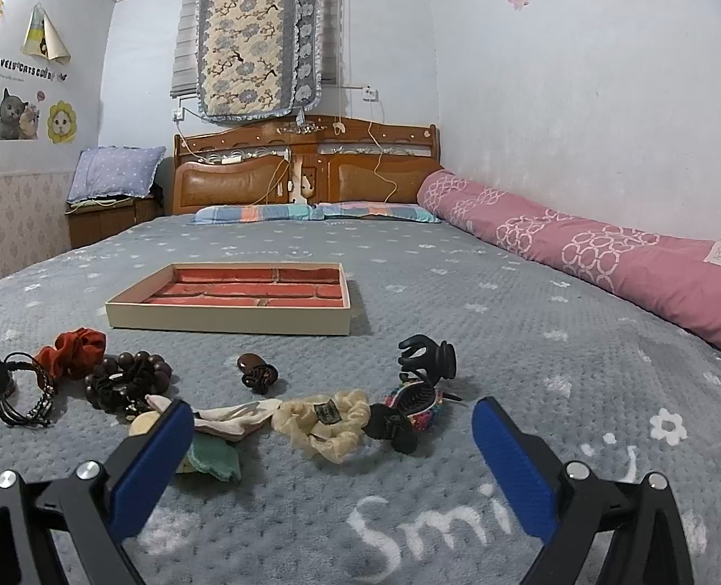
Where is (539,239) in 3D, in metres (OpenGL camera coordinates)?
(0.523, 0.154, -0.877)

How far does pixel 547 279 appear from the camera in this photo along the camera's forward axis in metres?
0.675

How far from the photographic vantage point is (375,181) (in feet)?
6.648

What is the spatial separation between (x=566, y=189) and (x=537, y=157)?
23.3 centimetres

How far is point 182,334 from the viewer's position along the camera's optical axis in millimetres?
374

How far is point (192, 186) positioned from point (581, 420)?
7.324ft

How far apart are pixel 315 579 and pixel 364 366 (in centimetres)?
22.5

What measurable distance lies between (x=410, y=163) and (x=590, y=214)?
138.4cm

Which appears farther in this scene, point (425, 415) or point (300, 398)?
point (300, 398)

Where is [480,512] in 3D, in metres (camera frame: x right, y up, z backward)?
(0.072, -0.124, -0.154)

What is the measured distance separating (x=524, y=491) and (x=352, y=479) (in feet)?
0.445

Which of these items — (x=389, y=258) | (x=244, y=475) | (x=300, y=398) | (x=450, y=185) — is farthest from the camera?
(x=450, y=185)

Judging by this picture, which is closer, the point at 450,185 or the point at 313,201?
the point at 450,185

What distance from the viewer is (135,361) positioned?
28.2cm

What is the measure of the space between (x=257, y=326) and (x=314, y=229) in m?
1.018

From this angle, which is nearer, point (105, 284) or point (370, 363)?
point (370, 363)

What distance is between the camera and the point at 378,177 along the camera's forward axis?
2.029 meters

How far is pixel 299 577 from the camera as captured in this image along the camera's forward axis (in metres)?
0.115

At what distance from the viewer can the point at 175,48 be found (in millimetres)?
1670

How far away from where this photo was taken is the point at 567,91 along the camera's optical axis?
2.904 ft

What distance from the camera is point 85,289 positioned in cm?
50.9

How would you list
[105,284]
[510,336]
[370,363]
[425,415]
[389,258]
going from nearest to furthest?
1. [425,415]
2. [370,363]
3. [510,336]
4. [105,284]
5. [389,258]

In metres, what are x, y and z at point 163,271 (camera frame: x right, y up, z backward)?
(-0.355, 0.041, -0.537)
